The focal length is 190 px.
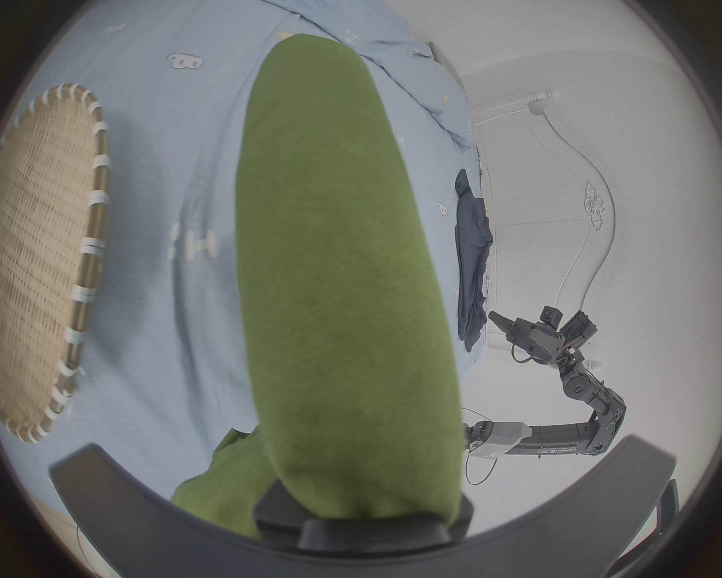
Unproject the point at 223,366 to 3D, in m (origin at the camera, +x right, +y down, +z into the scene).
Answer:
(-0.141, 0.079, 0.166)

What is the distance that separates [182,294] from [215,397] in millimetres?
111

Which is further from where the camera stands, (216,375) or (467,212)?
(467,212)

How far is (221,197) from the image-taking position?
0.160 meters

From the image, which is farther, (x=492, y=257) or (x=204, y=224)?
(x=492, y=257)

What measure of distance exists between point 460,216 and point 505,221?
0.463 metres

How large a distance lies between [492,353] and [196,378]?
1.104m

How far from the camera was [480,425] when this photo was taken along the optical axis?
0.406 meters

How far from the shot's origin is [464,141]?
0.600 meters

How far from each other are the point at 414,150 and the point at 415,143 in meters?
0.026

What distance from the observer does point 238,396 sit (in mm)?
176

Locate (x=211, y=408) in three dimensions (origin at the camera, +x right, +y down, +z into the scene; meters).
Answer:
(-0.157, 0.126, 0.153)

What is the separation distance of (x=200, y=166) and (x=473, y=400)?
1301 millimetres

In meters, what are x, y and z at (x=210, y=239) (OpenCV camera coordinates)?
(-0.146, -0.048, 0.156)

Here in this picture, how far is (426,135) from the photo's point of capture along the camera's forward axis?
45.6 cm

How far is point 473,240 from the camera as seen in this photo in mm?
672

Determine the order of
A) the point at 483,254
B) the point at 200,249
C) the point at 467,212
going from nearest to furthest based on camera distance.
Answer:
the point at 200,249, the point at 467,212, the point at 483,254

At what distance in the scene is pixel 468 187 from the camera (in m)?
0.575

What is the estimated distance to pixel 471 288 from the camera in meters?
0.654

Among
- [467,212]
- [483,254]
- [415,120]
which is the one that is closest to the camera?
[415,120]

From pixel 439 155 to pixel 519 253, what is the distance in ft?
2.046

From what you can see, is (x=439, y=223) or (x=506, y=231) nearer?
(x=439, y=223)

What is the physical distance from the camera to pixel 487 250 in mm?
765
